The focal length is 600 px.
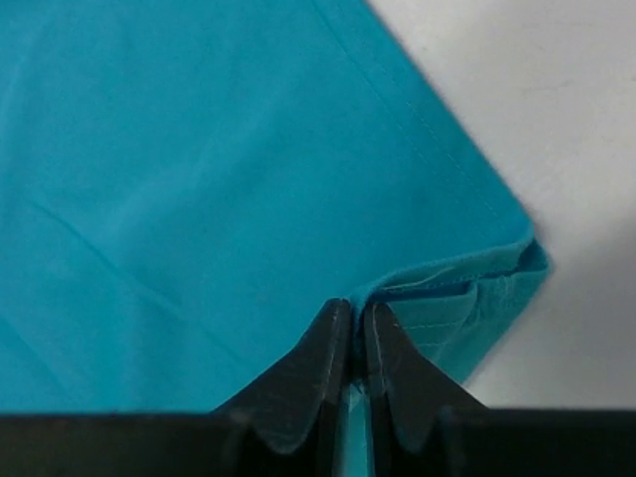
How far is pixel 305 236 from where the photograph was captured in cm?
24.4

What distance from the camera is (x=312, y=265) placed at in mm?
242

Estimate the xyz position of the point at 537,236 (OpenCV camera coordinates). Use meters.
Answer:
(0.080, -0.001, 0.214)

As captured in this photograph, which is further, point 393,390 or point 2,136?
point 2,136

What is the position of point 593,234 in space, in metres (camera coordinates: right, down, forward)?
(0.098, -0.001, 0.207)

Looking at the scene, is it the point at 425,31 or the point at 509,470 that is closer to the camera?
the point at 509,470

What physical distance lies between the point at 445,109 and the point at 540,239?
2.35 inches

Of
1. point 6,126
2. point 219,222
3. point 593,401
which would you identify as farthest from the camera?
point 6,126

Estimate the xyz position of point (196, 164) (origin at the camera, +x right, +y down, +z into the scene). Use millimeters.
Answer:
(-52, -32, 263)

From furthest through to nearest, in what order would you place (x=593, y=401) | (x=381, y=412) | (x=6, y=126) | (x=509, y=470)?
1. (x=6, y=126)
2. (x=593, y=401)
3. (x=381, y=412)
4. (x=509, y=470)

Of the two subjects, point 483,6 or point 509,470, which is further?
point 483,6

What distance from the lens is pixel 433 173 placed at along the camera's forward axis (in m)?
0.226

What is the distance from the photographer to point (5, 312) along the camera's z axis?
29.8cm

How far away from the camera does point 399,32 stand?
232 millimetres

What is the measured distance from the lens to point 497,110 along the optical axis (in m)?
0.219

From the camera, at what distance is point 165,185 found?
26.8 cm

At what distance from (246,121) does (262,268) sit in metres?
0.062

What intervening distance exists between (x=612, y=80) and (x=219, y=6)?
16.3 centimetres

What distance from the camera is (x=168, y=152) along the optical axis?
0.881 feet

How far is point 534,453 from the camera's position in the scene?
3.1 centimetres

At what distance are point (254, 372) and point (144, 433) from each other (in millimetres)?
223

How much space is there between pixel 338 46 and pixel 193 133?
0.242ft

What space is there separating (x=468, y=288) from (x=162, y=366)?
0.138 meters
